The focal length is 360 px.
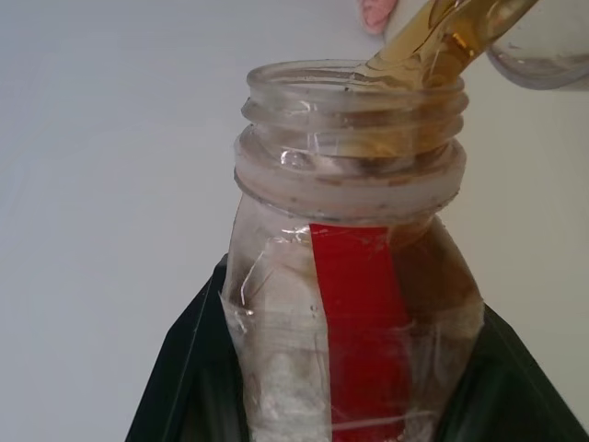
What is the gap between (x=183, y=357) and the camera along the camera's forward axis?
6.3 centimetres

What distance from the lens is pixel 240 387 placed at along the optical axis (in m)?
0.066

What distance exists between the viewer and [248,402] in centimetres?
6.7

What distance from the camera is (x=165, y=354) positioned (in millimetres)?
65

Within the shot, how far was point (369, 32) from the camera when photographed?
0.666 meters

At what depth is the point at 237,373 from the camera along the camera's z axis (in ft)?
0.213

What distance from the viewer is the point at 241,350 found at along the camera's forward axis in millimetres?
67

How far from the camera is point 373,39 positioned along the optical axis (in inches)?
26.10

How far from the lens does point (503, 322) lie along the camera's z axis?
0.077 m
